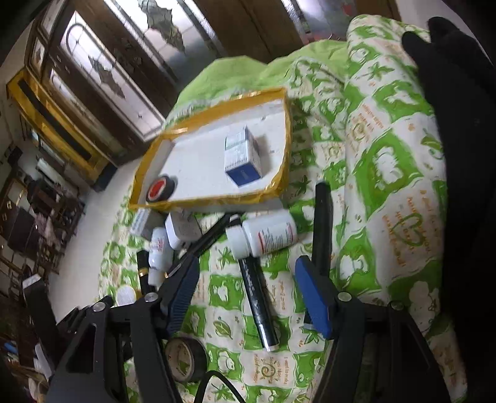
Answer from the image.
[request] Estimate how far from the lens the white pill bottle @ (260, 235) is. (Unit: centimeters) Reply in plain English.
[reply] About 16.2 cm.
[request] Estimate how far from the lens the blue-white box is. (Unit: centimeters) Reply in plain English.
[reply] About 21.2 cm.
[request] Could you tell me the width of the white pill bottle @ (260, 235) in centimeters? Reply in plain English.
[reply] About 3.4 cm across.
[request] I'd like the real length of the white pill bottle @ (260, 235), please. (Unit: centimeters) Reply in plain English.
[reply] That's around 6.2 cm.
